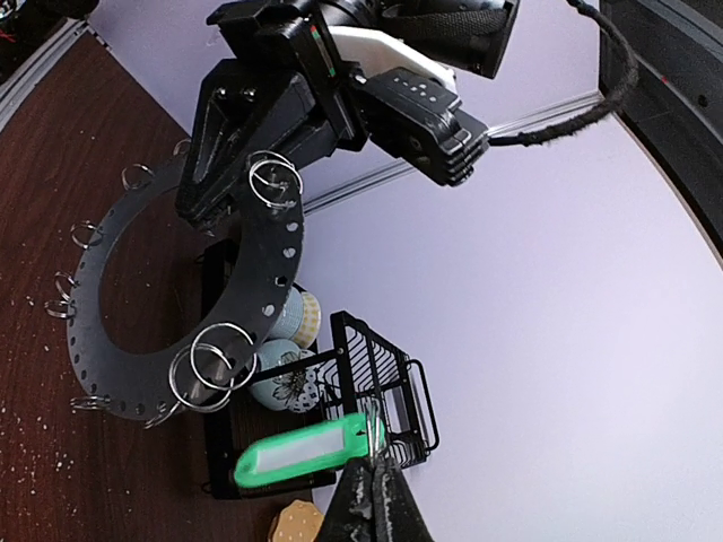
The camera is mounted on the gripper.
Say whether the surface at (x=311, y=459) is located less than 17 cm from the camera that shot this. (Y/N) Y
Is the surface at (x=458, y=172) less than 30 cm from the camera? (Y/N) Y
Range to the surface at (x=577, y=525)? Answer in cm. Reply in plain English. The surface at (x=577, y=525) is at a depth of 47.5 cm.
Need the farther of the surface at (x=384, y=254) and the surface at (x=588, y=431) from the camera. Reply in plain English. As for the surface at (x=384, y=254) and the surface at (x=588, y=431), the farther away is the surface at (x=384, y=254).
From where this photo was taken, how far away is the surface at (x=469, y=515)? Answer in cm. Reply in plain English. The camera is separated from the surface at (x=469, y=515) by 55.5 cm.
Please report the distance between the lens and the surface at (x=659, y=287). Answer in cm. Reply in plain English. The z-distance from the camera to the surface at (x=659, y=287) is 59.9 cm.
